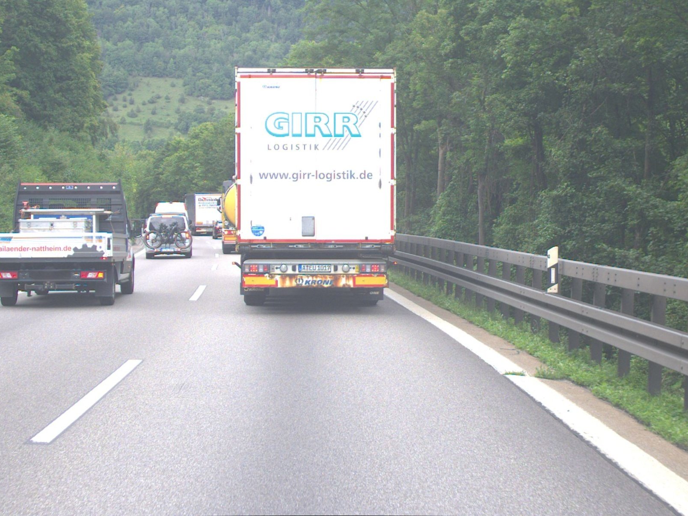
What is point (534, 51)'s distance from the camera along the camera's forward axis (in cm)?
3834

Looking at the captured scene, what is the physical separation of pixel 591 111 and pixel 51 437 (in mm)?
28081

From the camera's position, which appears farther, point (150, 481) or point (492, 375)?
point (492, 375)

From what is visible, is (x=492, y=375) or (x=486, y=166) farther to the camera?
(x=486, y=166)

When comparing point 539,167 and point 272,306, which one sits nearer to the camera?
point 272,306

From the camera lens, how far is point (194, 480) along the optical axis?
8.77m

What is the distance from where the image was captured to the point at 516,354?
17.1 m

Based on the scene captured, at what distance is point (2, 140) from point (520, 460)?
206 ft

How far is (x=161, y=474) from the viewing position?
896 cm

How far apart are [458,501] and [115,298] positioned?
1736 centimetres

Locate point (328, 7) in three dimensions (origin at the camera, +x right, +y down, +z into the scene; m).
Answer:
(-0.74, -11.81, 69.83)

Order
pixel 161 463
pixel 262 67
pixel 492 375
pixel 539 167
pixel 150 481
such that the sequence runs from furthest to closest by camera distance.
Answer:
pixel 539 167
pixel 262 67
pixel 492 375
pixel 161 463
pixel 150 481

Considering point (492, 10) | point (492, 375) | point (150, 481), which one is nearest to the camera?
point (150, 481)

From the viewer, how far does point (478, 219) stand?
5608 cm

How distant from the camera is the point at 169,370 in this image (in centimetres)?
1487

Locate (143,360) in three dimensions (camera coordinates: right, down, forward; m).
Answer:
(-2.14, 1.09, 15.69)

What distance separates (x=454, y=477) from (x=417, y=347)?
885 cm

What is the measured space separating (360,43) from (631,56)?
118 ft

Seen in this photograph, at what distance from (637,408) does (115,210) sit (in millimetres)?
15512

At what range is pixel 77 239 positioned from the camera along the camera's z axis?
2411cm

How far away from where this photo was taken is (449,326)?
21.2 meters

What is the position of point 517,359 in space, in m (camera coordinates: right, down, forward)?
(1.94, 1.13, 16.52)

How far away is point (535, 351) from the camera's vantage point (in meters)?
18.0
